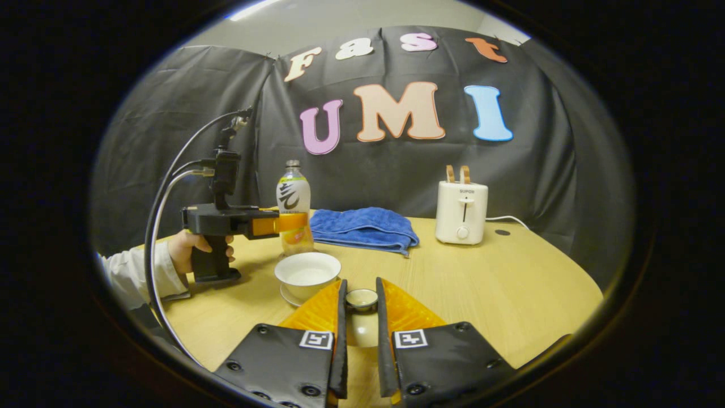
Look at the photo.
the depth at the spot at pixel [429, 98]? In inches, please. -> 23.3 inches.
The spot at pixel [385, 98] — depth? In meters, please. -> 0.672 meters.
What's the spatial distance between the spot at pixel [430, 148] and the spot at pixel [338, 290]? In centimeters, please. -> 68.6 centimeters.
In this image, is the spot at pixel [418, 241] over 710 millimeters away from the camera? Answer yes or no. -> No.
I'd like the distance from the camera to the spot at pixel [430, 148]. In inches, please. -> 25.6 inches.
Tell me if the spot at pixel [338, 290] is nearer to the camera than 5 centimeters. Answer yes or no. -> No.
